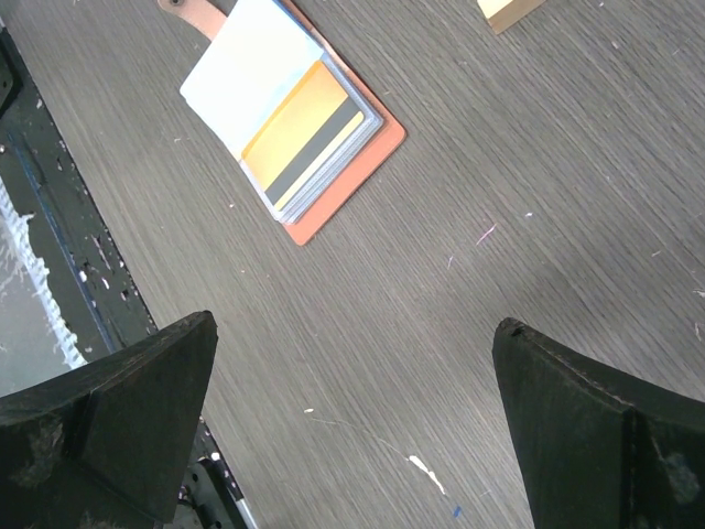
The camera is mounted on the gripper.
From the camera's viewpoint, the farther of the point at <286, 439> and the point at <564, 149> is the point at <286, 439>.
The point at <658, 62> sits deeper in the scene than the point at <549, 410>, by 11 cm.
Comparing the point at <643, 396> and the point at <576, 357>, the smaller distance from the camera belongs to the point at <643, 396>.
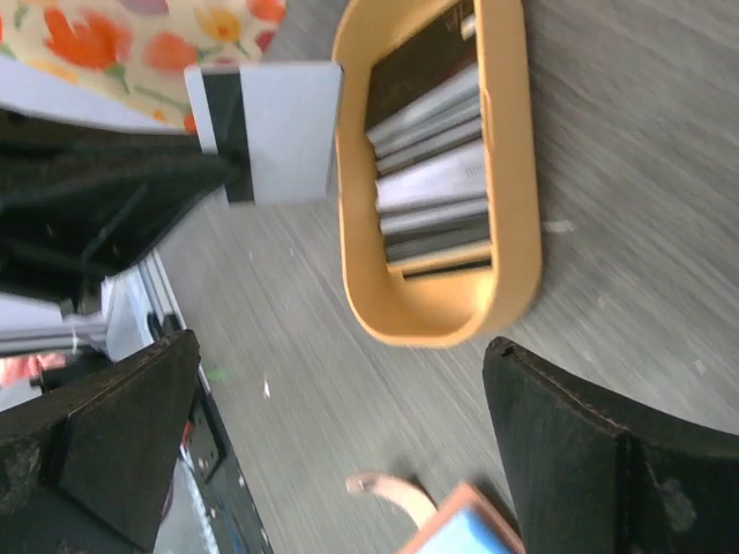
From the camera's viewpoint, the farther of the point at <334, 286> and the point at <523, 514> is the point at <334, 286>.
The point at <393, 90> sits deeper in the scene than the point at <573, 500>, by 18 cm.
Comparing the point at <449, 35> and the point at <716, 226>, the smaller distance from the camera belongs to the point at <716, 226>.
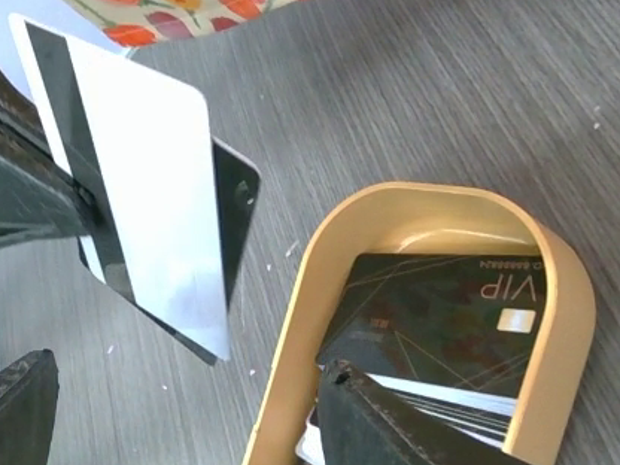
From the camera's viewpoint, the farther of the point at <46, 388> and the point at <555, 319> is the point at <555, 319>.
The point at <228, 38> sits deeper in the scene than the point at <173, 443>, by 7 cm.
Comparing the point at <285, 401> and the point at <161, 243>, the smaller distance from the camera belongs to the point at <161, 243>.
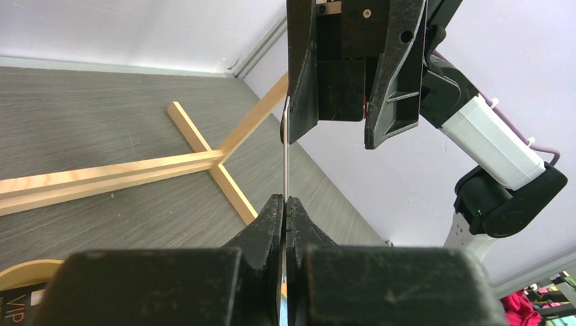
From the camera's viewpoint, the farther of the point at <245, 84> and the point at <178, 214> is the point at <245, 84>.
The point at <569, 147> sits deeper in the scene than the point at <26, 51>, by 33 cm.
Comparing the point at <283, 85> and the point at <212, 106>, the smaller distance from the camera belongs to the point at <283, 85>.
